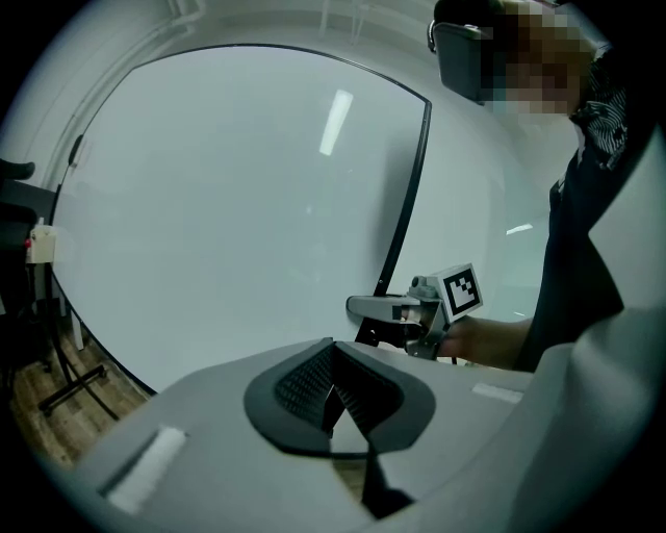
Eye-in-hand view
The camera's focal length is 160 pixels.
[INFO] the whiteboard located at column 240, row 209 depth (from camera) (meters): 0.210
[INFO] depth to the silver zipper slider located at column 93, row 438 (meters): No silver zipper slider in this image.
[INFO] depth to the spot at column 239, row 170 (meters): 0.207
